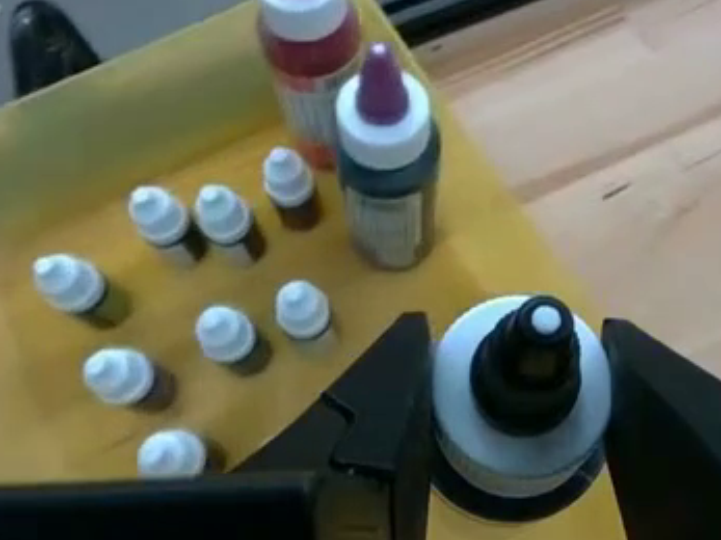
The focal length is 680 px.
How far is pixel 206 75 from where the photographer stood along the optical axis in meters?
0.27

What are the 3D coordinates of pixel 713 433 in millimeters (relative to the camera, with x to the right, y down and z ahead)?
(37, 17, 66)

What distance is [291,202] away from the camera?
10.41 inches

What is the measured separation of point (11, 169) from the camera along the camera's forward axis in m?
0.28

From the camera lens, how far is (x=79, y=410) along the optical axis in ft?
0.90

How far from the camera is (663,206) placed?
0.28 meters

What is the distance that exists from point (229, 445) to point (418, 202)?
0.12 meters

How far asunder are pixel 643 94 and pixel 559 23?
5.6 cm

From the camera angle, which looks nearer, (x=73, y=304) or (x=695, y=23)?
(x=73, y=304)

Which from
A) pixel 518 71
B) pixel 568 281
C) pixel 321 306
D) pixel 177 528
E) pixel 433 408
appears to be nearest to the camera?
pixel 177 528

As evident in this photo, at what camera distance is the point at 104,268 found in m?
0.29

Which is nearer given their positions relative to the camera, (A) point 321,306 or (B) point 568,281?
(A) point 321,306

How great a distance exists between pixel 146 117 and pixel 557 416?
238 mm

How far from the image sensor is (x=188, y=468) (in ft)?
0.75

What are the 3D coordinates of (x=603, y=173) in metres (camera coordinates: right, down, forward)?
(0.108, -0.043, 0.285)

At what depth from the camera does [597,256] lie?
0.27 meters

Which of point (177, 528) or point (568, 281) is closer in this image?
point (177, 528)

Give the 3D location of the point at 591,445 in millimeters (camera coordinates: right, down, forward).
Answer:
(32, 24, 90)

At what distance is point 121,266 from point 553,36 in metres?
0.22

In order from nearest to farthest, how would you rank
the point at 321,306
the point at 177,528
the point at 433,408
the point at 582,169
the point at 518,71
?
the point at 177,528, the point at 433,408, the point at 321,306, the point at 582,169, the point at 518,71

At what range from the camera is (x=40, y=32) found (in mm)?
295

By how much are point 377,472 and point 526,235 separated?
9.08 inches

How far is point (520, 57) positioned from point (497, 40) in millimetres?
15
